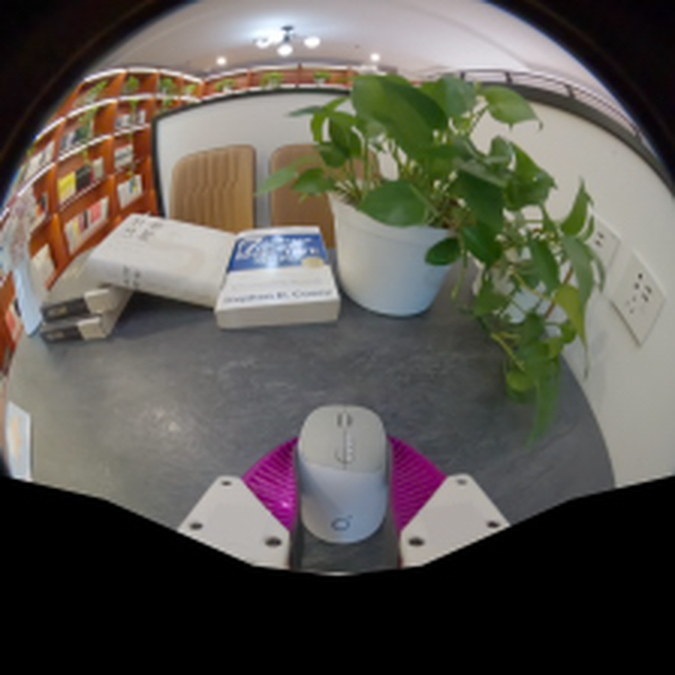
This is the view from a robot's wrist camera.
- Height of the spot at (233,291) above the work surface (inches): 1.2
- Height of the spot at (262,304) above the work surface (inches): 1.2
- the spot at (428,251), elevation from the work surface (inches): 4.0
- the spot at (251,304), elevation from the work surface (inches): 1.2
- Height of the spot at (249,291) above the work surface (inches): 1.2
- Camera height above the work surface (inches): 8.2
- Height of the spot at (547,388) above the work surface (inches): 2.1
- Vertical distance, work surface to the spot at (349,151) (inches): 7.2
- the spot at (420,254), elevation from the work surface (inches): 3.8
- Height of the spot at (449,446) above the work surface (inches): 0.0
